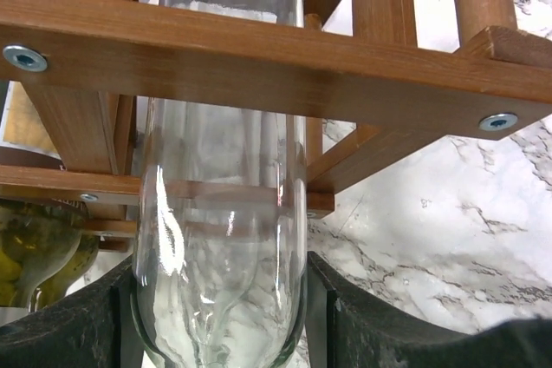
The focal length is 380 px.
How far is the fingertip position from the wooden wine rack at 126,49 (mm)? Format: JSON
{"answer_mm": 95}
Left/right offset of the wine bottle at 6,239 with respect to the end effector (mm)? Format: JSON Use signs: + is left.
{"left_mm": 116}
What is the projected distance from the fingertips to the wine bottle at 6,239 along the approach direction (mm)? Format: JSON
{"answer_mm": 31}
